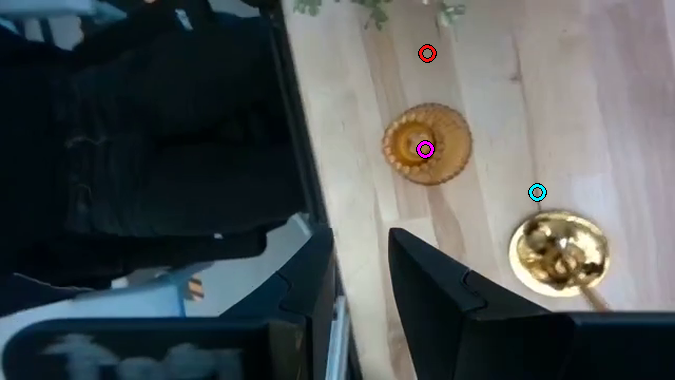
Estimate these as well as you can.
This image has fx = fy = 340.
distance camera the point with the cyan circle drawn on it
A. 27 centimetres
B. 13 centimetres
A

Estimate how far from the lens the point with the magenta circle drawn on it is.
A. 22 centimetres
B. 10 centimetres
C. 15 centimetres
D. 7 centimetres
A

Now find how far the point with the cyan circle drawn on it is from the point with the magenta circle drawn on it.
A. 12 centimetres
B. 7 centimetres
A

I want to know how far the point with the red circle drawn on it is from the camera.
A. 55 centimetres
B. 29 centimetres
B

